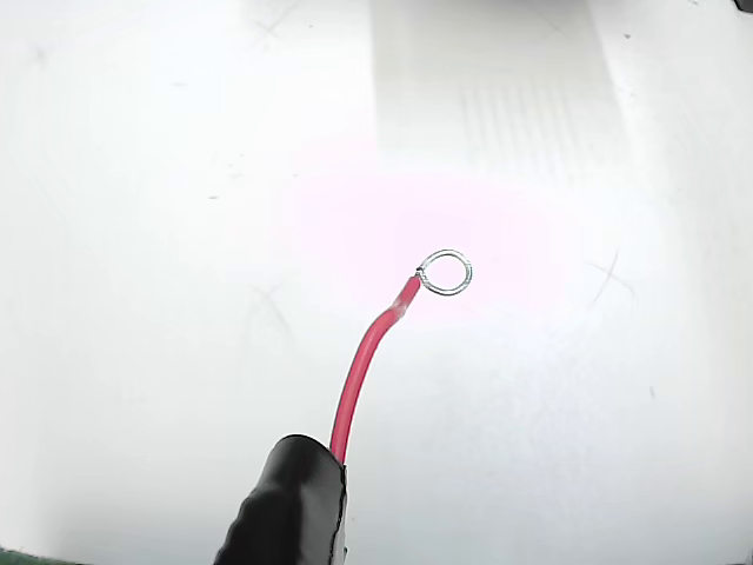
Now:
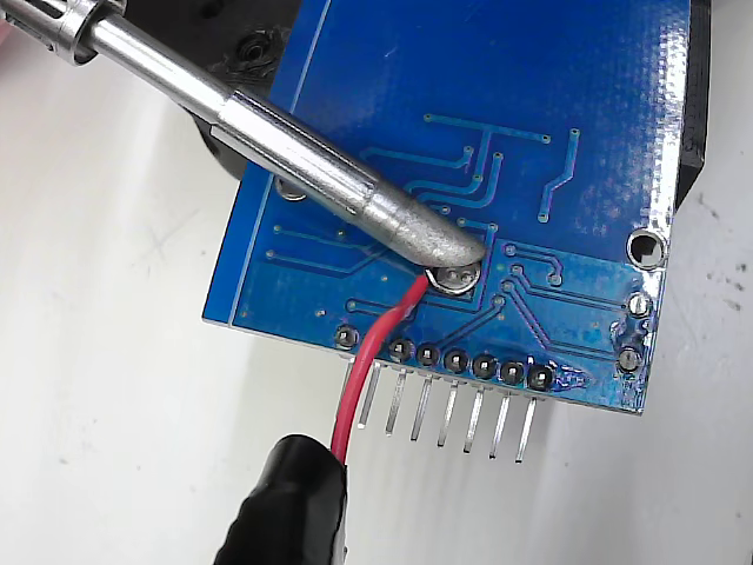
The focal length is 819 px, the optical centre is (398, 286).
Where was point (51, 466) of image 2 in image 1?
[200, 202]
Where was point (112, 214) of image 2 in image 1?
[221, 24]
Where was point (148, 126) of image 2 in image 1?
out of view
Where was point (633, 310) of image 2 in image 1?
out of view
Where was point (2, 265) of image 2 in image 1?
[117, 80]
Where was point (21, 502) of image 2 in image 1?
[169, 244]
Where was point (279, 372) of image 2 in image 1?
[400, 80]
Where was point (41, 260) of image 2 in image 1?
[159, 66]
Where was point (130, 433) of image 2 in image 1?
[279, 151]
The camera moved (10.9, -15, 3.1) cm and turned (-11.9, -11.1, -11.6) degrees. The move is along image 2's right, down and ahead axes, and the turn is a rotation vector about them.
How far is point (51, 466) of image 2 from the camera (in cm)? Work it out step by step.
In image 1: (200, 202)
Lens distortion: too large to triangulate
Estimated depth ≈ 23.3 cm
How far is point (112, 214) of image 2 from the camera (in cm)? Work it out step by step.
In image 1: (221, 24)
Lens distortion: too large to triangulate
Estimated depth ≈ 25.1 cm
